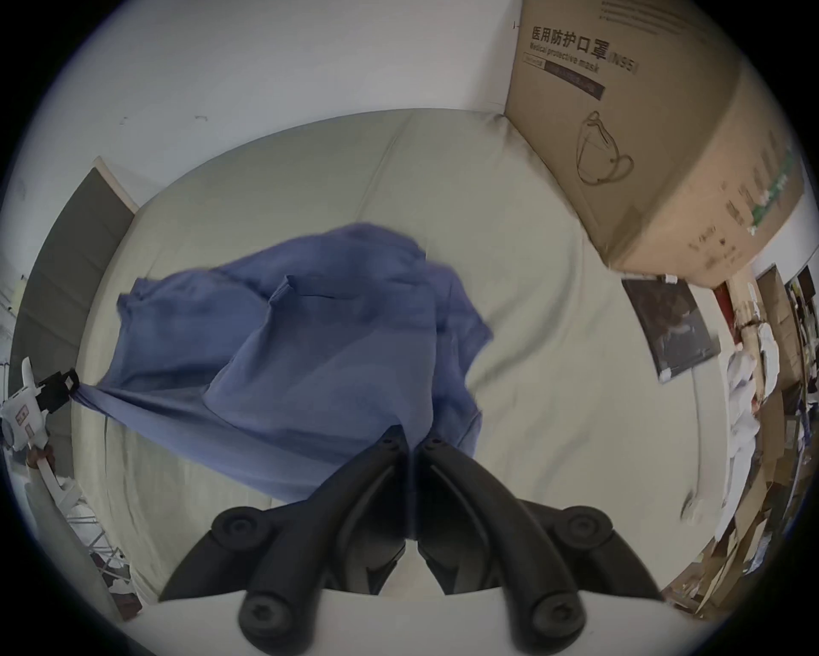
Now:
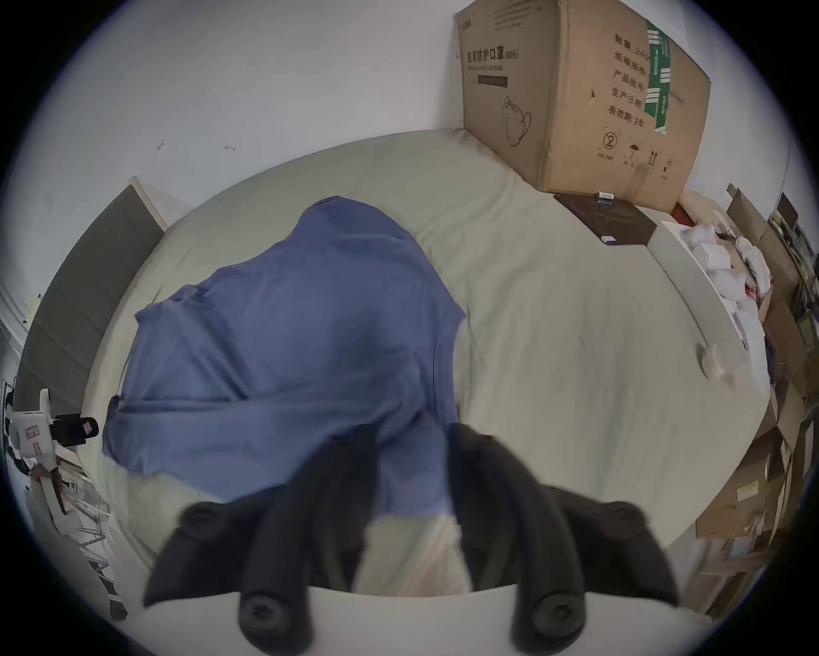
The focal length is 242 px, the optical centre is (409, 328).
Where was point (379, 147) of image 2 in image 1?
[394, 131]
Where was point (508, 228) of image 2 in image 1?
[572, 366]
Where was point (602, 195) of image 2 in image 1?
[667, 279]
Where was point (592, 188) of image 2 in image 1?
[661, 269]
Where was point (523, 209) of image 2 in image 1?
[592, 320]
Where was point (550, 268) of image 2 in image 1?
[600, 441]
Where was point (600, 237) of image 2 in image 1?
[660, 372]
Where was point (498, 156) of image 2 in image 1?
[556, 184]
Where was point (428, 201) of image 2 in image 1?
[471, 286]
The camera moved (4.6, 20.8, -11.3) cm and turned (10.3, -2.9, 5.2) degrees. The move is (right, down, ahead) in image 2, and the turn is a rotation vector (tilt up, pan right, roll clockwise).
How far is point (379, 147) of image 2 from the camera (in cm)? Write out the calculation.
In image 1: (394, 131)
Lens distortion: too large to triangulate
Depth by eye ~ 60.8 cm
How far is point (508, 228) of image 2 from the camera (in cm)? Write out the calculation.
In image 1: (572, 366)
Lens distortion: too large to triangulate
Depth by eye ~ 31.5 cm
